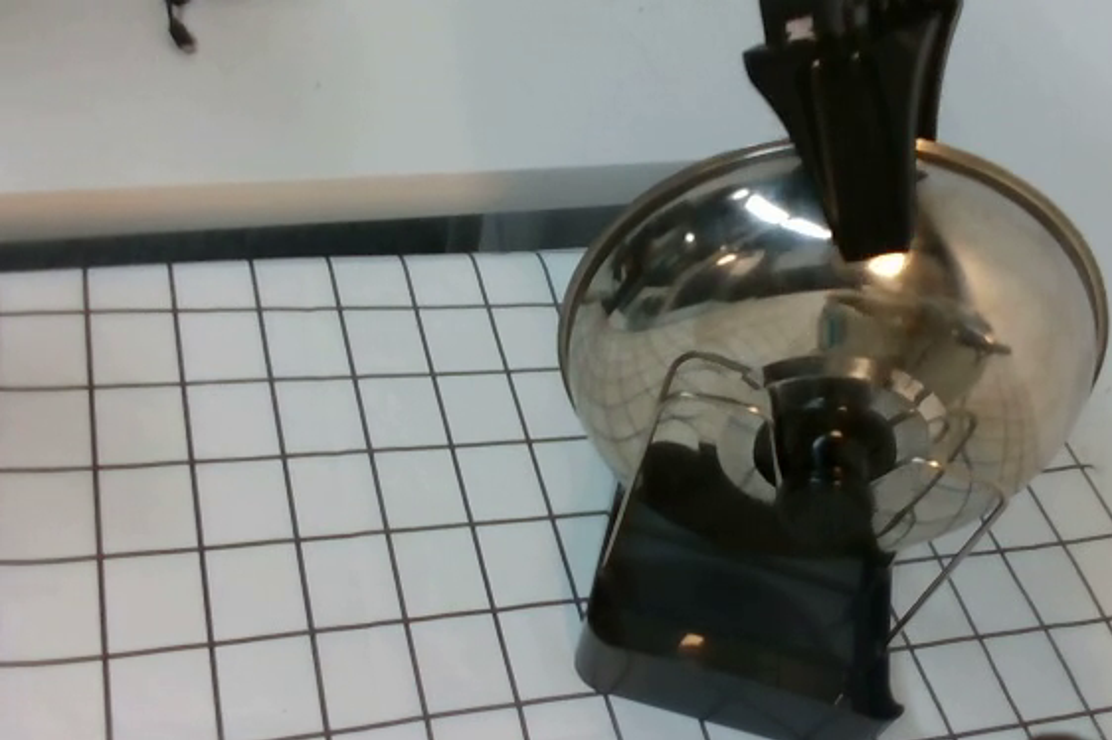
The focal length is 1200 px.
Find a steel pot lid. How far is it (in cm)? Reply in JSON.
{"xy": [970, 337], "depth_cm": 40.7}
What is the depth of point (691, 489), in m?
0.50
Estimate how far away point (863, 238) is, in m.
0.39
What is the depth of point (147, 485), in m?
0.55
